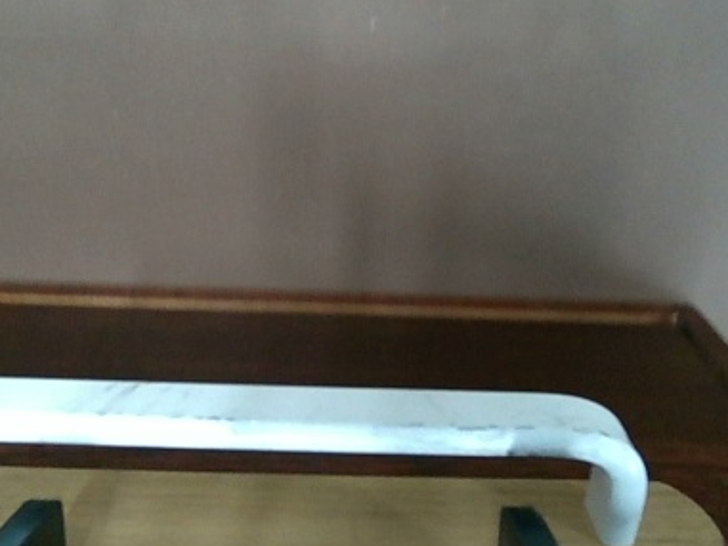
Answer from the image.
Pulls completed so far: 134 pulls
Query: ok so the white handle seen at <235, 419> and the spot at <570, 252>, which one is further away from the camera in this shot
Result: spot at <570, 252>
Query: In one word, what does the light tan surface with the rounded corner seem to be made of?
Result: Wood
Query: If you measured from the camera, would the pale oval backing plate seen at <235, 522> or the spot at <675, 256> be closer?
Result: pale oval backing plate seen at <235, 522>
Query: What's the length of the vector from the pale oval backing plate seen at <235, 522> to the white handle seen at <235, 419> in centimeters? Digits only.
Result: 3.8
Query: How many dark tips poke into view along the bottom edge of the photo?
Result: There are two dark tips.
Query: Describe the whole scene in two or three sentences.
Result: A white bar handle with a rounded, bent end runs across the lower part of the view, in front of a pale wooden panel with a dark brown border. Above the border is a plain, greyish surface with soft shadows. Two dark gripper tips show at the bottom edge.
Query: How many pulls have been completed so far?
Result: So far, 134 pulls have been completed.
